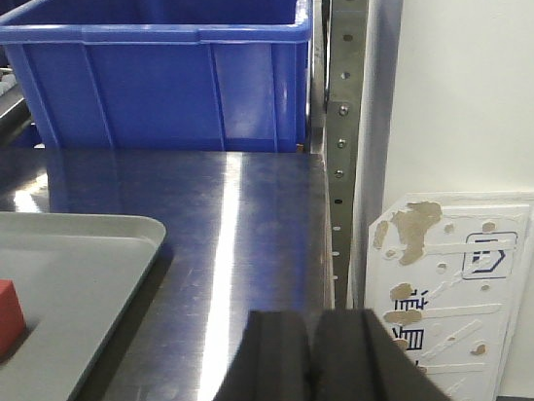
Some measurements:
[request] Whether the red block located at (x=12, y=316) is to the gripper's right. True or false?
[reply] false
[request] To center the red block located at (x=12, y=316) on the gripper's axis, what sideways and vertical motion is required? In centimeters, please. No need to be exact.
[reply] left by 17 centimeters / down by 9 centimeters
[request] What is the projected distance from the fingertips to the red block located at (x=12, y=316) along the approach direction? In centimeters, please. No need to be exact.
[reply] approx. 14 centimeters
